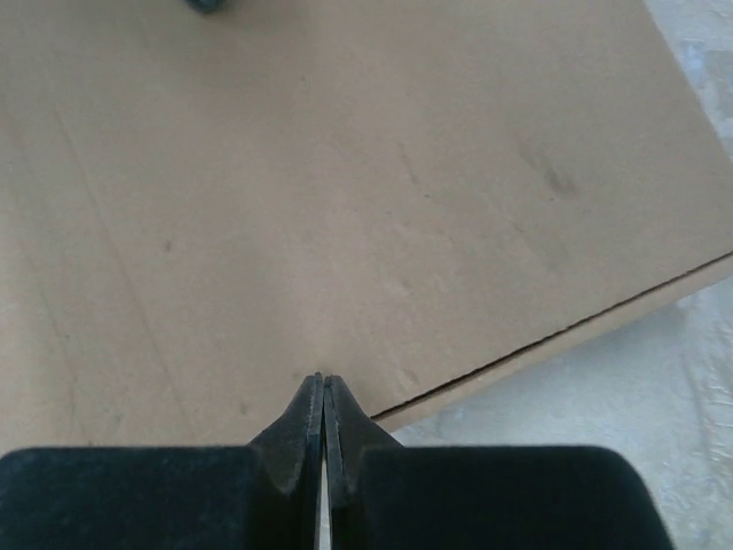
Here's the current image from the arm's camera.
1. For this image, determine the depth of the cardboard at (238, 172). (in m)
0.162
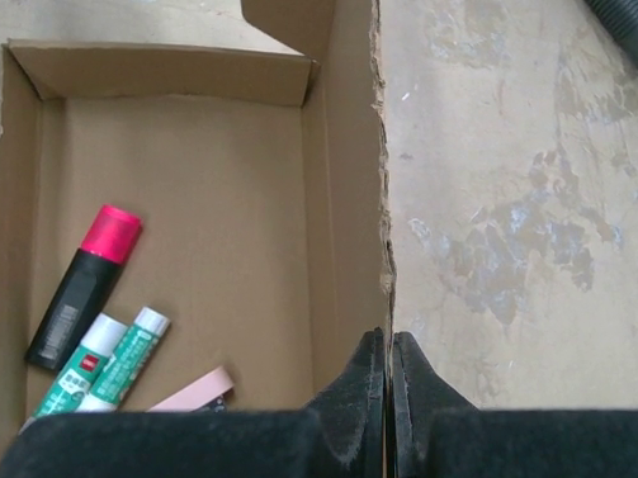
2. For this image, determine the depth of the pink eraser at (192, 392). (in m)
0.344
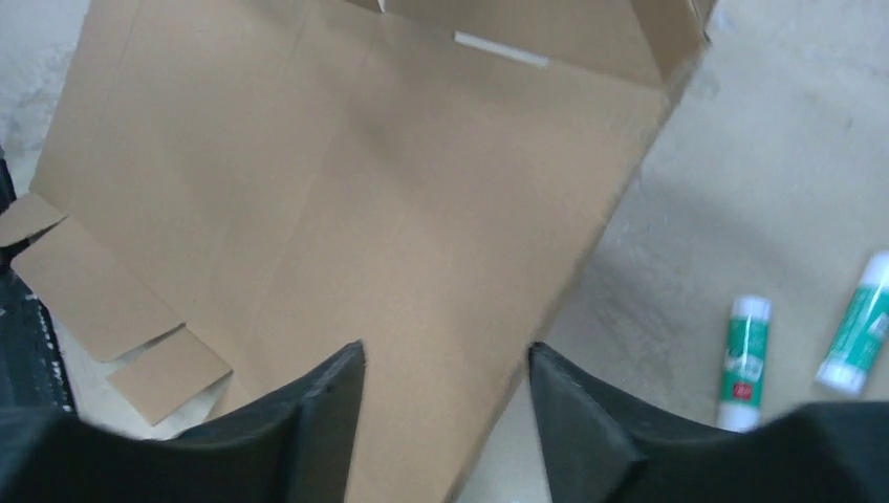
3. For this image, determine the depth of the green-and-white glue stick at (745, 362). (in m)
0.246
